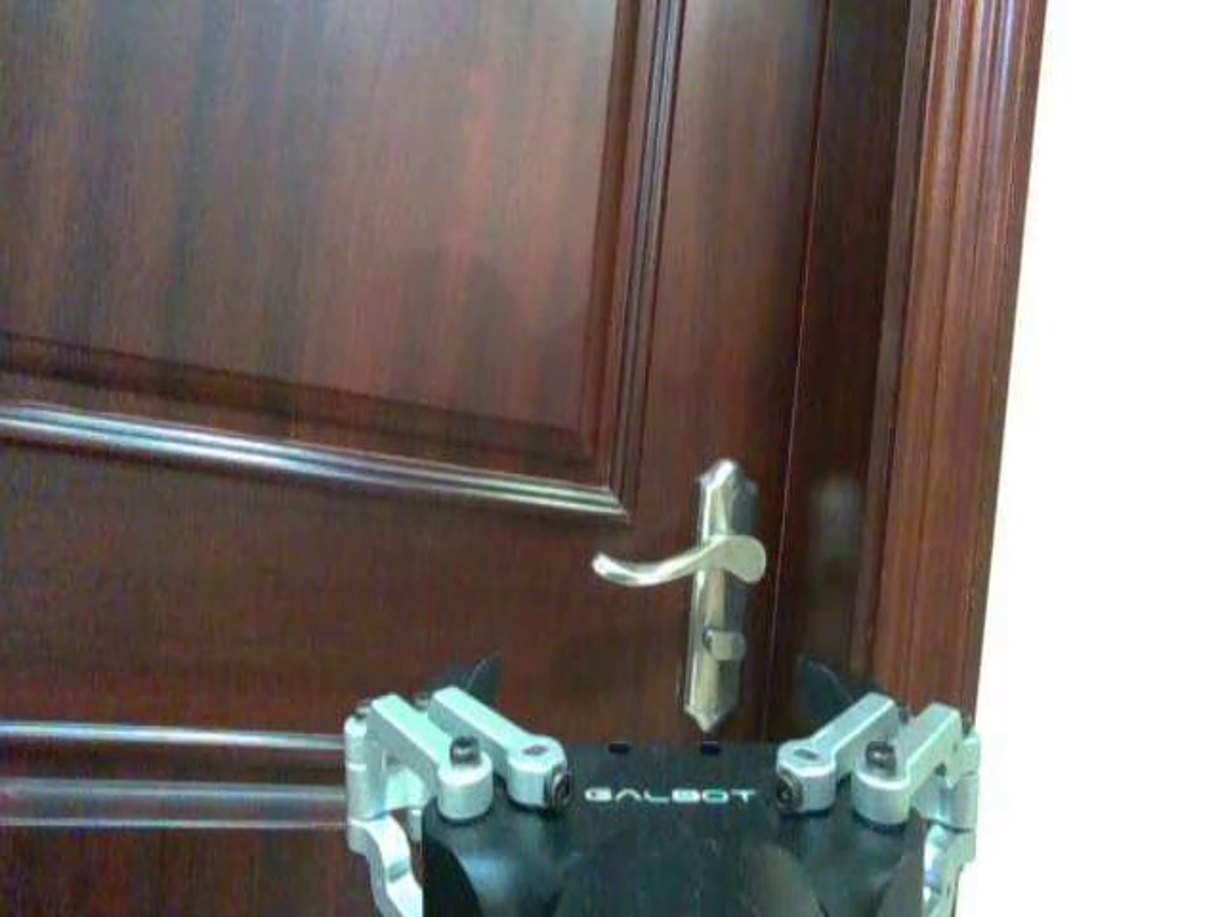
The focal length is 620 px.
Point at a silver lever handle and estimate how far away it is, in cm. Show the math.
Position in the image: (739, 554)
Opposite edges: (592, 564), (764, 557)
Size in pixels = sqrt((764 - 592)**2 + (564 - 557)**2) = 172 px
Physical size ~ 11.8 cm
Depth = focal length * physical size / size in pixels = 620 * 11.8 / 172 = 42.5 cm
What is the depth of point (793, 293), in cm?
47.4
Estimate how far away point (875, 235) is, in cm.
40.3
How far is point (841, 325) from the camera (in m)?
0.428
